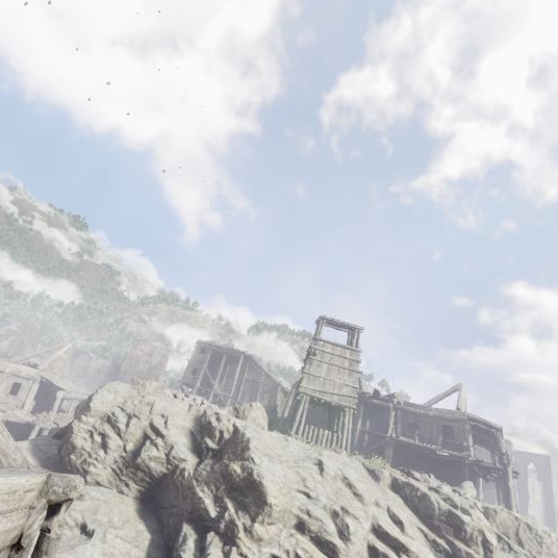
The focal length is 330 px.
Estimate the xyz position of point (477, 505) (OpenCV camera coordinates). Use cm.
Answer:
(917, 1067, 1614)

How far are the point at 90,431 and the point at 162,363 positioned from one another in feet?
131

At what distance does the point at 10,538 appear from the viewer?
4.15 metres

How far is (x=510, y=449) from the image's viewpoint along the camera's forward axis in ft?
163

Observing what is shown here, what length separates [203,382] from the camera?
4178 centimetres

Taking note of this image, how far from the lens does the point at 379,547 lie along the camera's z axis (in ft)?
38.5

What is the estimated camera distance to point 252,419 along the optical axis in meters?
19.3

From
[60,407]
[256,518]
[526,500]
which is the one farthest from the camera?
[526,500]

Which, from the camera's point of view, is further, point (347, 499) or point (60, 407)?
point (60, 407)

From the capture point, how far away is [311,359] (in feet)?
75.0

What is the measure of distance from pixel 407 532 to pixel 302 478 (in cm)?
406

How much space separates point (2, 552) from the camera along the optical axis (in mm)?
4213

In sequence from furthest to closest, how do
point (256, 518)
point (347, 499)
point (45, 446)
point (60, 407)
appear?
point (60, 407) > point (45, 446) > point (347, 499) > point (256, 518)

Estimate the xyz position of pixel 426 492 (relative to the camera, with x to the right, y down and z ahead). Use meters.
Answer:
(6.09, 9.03, 14.32)

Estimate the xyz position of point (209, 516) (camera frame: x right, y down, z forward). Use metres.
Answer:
(-2.32, 7.93, 10.92)

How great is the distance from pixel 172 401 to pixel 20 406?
55.8ft

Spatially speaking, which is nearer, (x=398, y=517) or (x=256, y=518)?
(x=256, y=518)

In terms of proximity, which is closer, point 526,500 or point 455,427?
point 455,427

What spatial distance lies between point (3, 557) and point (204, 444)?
9544 millimetres

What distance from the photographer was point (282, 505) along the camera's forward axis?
36.4 feet

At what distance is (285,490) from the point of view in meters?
11.7

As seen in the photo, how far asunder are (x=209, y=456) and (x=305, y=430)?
8.90 meters

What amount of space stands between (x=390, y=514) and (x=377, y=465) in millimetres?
6342
